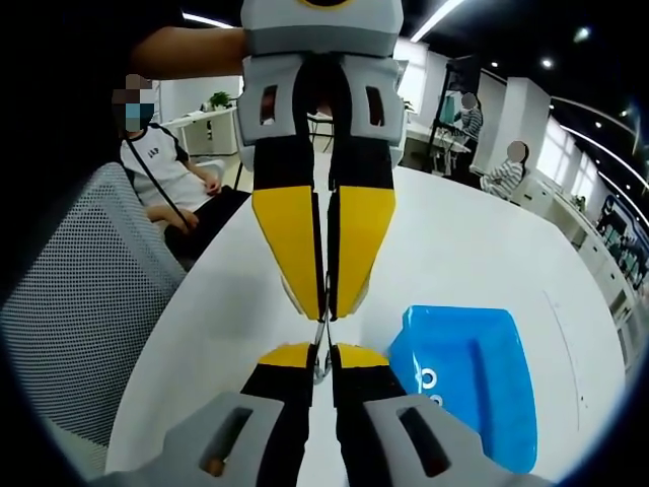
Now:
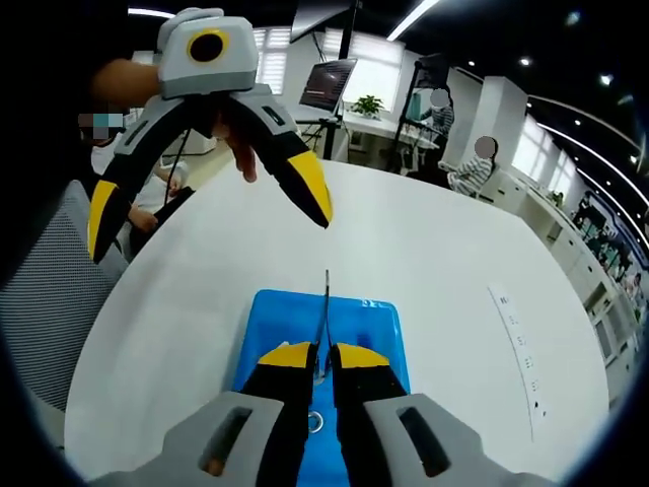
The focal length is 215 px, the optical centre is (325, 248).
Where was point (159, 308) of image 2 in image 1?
[246, 330]
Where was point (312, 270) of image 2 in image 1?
[416, 278]
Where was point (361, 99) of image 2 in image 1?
hidden
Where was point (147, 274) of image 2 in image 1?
[218, 285]
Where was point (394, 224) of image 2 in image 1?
[467, 231]
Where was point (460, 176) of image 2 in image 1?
[493, 180]
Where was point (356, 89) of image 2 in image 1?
hidden
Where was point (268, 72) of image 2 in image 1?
hidden
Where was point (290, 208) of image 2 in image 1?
hidden
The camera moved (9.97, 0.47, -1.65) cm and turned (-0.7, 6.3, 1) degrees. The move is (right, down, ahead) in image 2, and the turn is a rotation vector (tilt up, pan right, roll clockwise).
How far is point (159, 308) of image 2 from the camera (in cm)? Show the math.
In image 1: (246, 330)
Lens distortion: too large to triangulate
Depth ≈ 18.3 cm
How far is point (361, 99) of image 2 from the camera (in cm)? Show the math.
In image 1: hidden, so can't triangulate
Depth ≈ 238.1 cm
